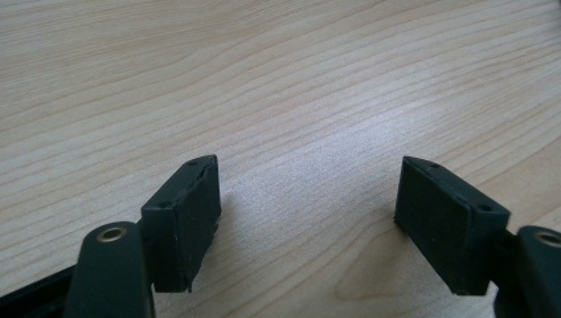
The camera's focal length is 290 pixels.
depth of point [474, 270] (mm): 66
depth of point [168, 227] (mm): 65
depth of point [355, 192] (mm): 110
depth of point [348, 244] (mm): 100
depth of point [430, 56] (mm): 147
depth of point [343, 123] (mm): 126
